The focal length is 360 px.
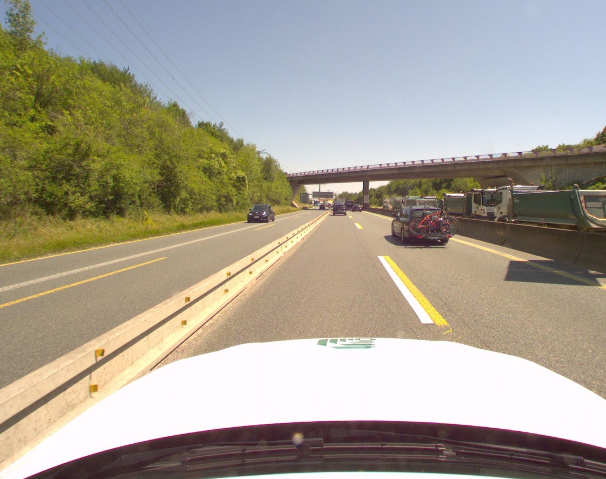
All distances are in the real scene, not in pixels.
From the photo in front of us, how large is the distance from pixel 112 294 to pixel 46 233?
1213cm

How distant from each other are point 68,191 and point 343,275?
52.4 feet

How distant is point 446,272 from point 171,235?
50.2 ft

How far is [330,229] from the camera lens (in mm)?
21951

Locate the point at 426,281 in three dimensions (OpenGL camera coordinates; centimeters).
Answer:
(244, -80, -694)

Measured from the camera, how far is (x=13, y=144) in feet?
54.8

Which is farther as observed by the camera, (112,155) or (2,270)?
(112,155)

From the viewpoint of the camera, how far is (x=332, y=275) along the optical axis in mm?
7855

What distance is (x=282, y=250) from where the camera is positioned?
1115 centimetres

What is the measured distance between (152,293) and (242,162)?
51.5m

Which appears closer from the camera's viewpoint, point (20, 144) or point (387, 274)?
point (387, 274)

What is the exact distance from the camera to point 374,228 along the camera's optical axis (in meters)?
21.4

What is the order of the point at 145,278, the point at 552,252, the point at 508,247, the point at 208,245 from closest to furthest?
the point at 145,278 < the point at 552,252 < the point at 508,247 < the point at 208,245

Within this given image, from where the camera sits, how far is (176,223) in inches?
1009

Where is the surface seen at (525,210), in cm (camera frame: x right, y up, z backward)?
(1185, 152, -1792)

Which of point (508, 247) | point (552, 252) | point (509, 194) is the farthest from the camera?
point (509, 194)

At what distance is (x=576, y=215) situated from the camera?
1381cm

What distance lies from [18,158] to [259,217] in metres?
17.3

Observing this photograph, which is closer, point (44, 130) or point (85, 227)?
point (85, 227)

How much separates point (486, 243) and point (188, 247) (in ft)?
36.2

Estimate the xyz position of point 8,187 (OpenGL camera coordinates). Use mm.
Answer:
(-11178, 2079, -15101)

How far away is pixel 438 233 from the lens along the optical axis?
11866 millimetres

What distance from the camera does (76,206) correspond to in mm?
18650
